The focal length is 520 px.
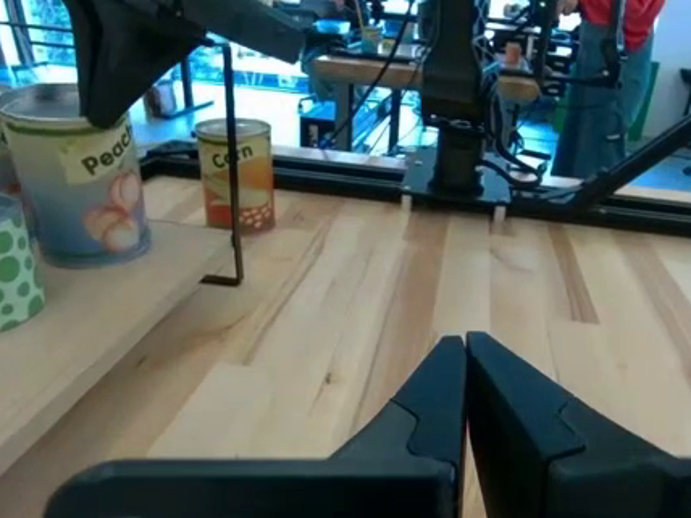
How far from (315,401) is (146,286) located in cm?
12.7

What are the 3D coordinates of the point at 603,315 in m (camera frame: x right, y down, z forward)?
(0.210, 0.046, 0.403)

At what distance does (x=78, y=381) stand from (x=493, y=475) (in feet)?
0.778

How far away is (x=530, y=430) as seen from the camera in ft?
0.206

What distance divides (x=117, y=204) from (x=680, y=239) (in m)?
0.555

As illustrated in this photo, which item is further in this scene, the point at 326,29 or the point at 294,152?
the point at 326,29

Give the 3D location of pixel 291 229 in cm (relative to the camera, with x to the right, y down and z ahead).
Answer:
(-5.2, -2.9, 53.5)

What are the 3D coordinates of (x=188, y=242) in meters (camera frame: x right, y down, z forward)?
(-0.112, -0.012, 0.397)

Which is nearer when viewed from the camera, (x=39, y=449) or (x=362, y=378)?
(x=39, y=449)

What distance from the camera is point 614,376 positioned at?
1.095 feet

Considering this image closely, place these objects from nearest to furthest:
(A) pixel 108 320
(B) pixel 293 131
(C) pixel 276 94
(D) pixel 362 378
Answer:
1. (A) pixel 108 320
2. (D) pixel 362 378
3. (B) pixel 293 131
4. (C) pixel 276 94

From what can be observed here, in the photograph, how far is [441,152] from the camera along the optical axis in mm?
590

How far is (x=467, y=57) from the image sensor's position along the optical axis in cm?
51.8

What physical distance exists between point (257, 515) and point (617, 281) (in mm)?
491

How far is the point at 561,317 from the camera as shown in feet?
1.312

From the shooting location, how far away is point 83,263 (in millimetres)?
358

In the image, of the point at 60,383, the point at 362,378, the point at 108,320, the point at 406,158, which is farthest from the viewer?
the point at 406,158

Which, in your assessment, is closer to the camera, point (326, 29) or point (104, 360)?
point (104, 360)

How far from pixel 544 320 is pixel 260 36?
28.6 cm

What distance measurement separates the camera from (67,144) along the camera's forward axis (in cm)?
32.9

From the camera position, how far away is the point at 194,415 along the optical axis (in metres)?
0.303

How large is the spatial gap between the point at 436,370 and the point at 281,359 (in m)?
0.274

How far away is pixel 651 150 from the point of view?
1.746 feet
